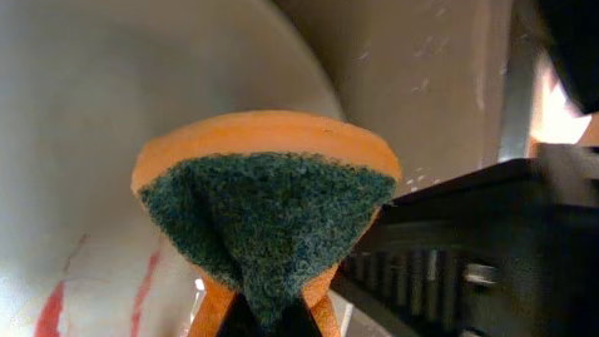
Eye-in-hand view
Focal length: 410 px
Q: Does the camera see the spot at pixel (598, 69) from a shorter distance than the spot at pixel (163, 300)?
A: yes
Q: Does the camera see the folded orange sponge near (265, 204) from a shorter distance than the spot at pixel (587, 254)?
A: yes
